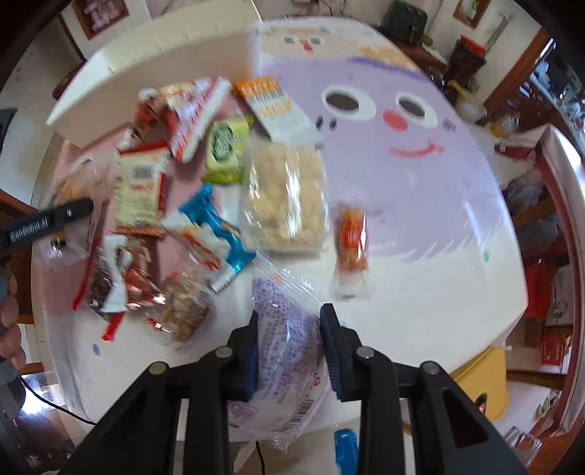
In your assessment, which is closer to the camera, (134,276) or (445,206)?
(134,276)

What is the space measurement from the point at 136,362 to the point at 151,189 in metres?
0.159

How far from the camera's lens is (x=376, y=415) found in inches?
1.69

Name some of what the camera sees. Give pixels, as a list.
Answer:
- purple-printed bun bag (285, 329)

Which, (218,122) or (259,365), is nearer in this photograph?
(259,365)

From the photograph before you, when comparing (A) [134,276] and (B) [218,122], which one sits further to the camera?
(B) [218,122]

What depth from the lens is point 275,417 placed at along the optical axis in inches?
3.17

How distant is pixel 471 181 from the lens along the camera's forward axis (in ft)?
0.659

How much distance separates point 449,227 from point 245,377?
0.729 feet

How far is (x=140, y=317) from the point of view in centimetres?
16.0

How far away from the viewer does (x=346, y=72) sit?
9.12 inches

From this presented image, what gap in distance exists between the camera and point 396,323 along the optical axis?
16.6cm

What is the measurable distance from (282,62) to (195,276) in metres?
0.303

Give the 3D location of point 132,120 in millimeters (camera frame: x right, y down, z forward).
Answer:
(-216, -177, 203)

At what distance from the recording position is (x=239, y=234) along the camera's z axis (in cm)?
15.5

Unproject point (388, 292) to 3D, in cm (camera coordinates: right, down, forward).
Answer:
(7.9, 3.4, 17.2)

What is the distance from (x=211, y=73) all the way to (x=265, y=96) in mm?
79

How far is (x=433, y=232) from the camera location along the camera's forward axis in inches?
7.26
